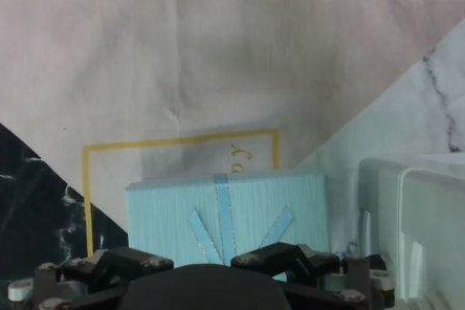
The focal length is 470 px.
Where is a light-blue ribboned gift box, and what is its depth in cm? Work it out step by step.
Location: (203, 219)
Edge pixels: (129, 227), (326, 210)
Apparent size = √((326 − 129)² + (227 − 210)²) = 198 px
Real size ≈ 14.8 cm
Depth = focal length × real size ÷ apparent size = 470 × 14.8 ÷ 198 = 35.1 cm
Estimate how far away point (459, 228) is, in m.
0.251
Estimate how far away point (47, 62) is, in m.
0.420
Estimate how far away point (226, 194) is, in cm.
35.3
